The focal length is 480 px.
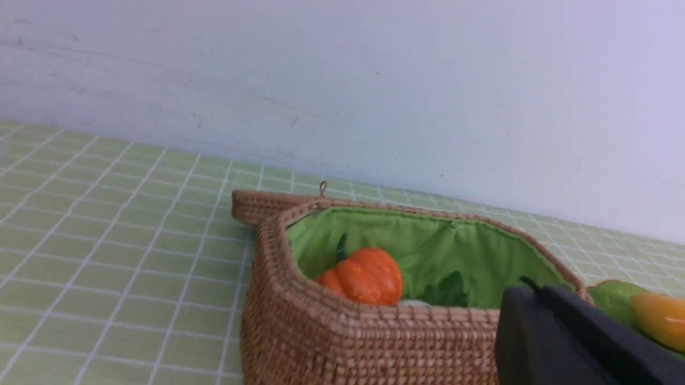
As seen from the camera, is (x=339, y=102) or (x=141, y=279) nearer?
(x=141, y=279)

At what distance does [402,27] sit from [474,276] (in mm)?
373

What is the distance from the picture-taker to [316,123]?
2.429 feet

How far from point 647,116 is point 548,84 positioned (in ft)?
0.60

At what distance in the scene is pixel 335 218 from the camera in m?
0.43

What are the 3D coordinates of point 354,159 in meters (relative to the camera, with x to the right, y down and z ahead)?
(0.014, -0.063, 0.772)

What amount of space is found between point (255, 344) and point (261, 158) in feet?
1.49

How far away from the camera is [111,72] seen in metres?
0.69

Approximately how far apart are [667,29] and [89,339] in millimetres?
827

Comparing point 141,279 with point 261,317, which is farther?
point 141,279

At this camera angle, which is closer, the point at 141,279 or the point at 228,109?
the point at 141,279

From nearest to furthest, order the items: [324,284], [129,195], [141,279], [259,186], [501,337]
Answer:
[501,337] < [324,284] < [141,279] < [129,195] < [259,186]

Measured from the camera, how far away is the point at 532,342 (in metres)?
0.09

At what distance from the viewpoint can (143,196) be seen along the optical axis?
59.1 cm

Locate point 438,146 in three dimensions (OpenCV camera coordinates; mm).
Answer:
(148, -83, 768)

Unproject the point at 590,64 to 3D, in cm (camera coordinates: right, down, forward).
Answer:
(36.3, -19.8, 71.9)

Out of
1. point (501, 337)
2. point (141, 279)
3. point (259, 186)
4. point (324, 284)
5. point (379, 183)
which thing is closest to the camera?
point (501, 337)

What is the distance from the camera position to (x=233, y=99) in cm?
71.9

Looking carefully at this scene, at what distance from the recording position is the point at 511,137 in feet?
2.51

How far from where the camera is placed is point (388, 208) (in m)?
0.45

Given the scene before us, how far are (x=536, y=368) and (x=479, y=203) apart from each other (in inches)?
30.45

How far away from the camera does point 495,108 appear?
0.74 m

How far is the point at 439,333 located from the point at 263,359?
0.12 metres
